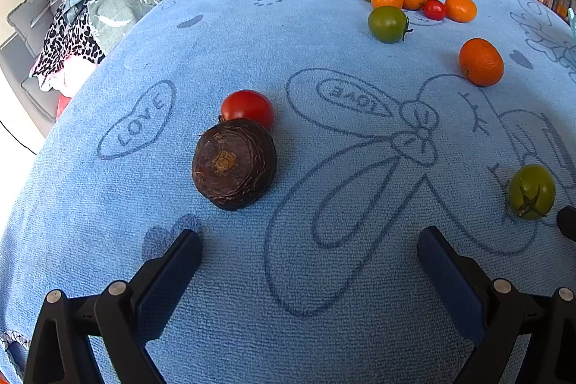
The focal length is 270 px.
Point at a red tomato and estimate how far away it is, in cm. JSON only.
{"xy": [250, 105], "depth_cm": 13.3}
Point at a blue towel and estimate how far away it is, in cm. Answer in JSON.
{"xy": [310, 317], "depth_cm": 9.0}
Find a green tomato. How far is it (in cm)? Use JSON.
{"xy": [533, 189], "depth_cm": 9.7}
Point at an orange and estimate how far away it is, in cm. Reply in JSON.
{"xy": [480, 62], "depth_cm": 15.5}
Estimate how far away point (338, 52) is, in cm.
20.2
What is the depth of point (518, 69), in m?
0.19
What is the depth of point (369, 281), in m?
0.10
